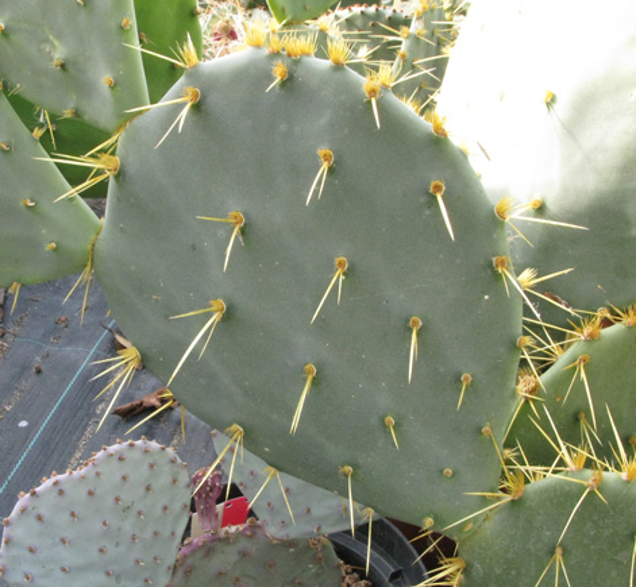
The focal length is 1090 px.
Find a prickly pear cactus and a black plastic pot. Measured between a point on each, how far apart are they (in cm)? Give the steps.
Prickly pear cactus: at (318, 278), depth ~ 56.6 cm
Black plastic pot: at (382, 555), depth ~ 79.4 cm
Offset in the image plane ~ 20.4 cm
Depth offset = 79.4 - 56.6 = 22.8 cm
Total distance = sqrt(offset in the image plane**2 + depth offset**2) = sqrt(20.4**2 + 22.8**2) = 30.6 cm
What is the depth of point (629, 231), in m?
0.653
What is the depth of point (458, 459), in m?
0.586
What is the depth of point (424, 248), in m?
0.560
